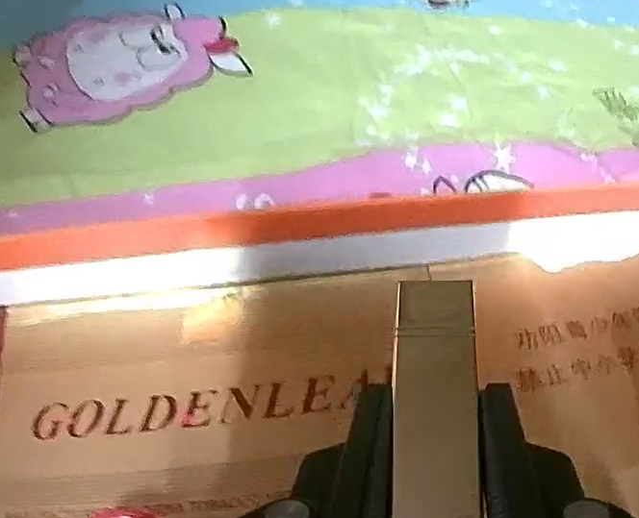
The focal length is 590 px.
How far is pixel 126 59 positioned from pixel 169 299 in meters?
0.153

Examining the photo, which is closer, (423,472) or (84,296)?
(423,472)

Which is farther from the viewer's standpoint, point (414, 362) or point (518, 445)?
point (414, 362)

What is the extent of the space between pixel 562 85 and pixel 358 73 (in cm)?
10.7

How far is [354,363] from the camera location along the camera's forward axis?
173 mm

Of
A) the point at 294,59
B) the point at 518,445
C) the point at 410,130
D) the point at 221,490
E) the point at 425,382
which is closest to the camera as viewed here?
the point at 518,445

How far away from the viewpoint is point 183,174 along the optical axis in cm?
22.5

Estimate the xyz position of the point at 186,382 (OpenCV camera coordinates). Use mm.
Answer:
(-40, 36, 167)

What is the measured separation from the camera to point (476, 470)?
4.13 inches

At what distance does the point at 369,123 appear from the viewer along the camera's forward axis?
0.804 ft

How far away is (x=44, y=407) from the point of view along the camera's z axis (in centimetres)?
16.0

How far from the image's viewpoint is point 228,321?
0.595 feet

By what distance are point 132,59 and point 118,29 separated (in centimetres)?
3.5

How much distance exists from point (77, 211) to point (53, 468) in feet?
0.327

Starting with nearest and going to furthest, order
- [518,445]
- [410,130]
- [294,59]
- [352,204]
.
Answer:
[518,445], [352,204], [410,130], [294,59]

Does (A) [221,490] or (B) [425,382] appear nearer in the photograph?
(B) [425,382]

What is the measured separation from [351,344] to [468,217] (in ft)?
0.177

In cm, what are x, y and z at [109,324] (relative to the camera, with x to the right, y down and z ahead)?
(-6.7, 2.0, 17.9)

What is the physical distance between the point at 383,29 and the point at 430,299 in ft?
0.694

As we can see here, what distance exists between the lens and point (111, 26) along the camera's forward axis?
29.6cm

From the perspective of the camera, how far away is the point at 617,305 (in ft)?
0.610

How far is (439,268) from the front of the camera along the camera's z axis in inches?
7.69

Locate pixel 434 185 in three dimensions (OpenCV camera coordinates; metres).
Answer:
(0.043, -0.028, 0.219)
